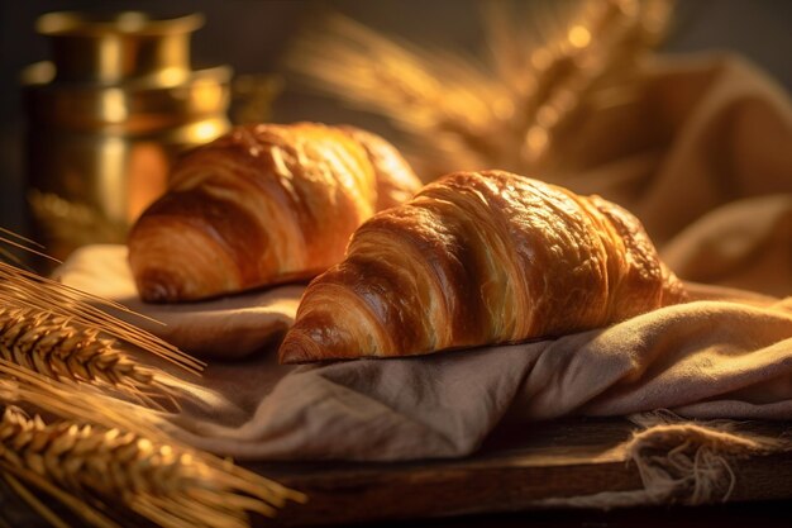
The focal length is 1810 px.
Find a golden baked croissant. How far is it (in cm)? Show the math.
Pixel: (480, 274)
Edge pixels: (301, 304), (650, 243)
Apparent span = √((650 − 301)² + (304 − 243)²) = 354 px
True span ≈ 13.0 cm
Depth = focal length × true span / apparent span = 1810 × 13.0 / 354 = 66.5 cm
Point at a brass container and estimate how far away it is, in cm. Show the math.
Pixel: (111, 120)
Edge pixels: (48, 252), (165, 19)
Apparent span = √((165 − 48)² + (252 − 19)²) = 261 px
True span ≈ 12.4 cm
Depth = focal length × true span / apparent span = 1810 × 12.4 / 261 = 86.0 cm
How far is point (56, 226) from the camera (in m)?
0.841
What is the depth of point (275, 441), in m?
0.608
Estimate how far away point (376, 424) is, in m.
0.613
